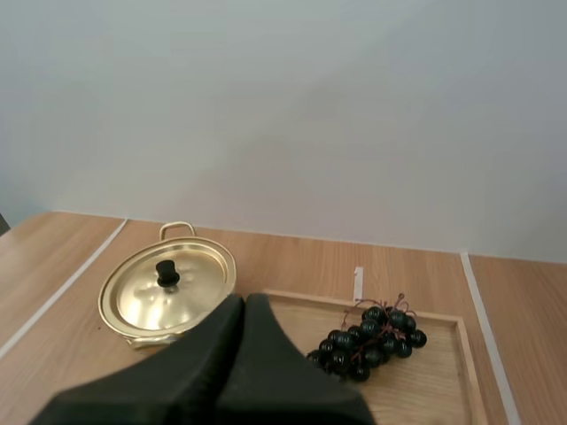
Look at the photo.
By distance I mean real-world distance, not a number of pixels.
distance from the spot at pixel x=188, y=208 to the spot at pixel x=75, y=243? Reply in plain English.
Measured point to point, the spot at pixel x=188, y=208 and the spot at pixel x=75, y=243 are 21.5 centimeters apart.
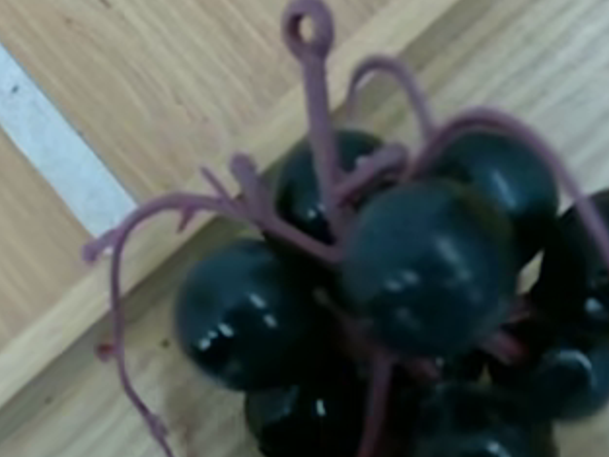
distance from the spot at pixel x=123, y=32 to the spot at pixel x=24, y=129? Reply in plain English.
Measured point to point, the spot at pixel x=123, y=32 and the spot at pixel x=24, y=129 are 3.1 centimeters apart.
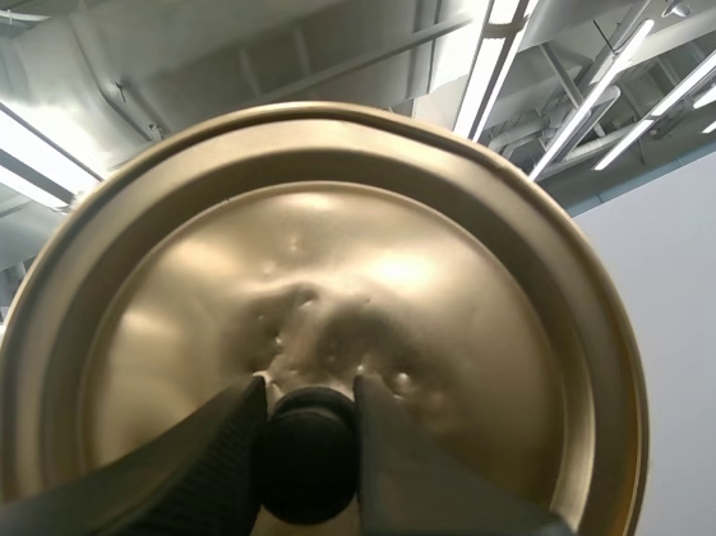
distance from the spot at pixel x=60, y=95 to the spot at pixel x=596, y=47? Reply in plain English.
Measured point to point, the spot at pixel x=60, y=95 and the spot at pixel x=596, y=47 are 336.8 centimeters apart.
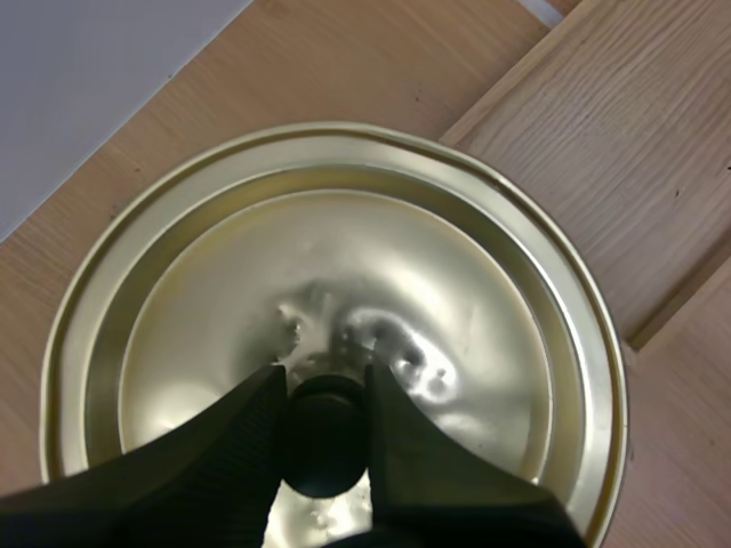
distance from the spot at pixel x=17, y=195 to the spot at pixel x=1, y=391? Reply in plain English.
Measured point to point, the spot at pixel x=17, y=195 and the spot at pixel x=1, y=391 are 11.4 centimeters apart.
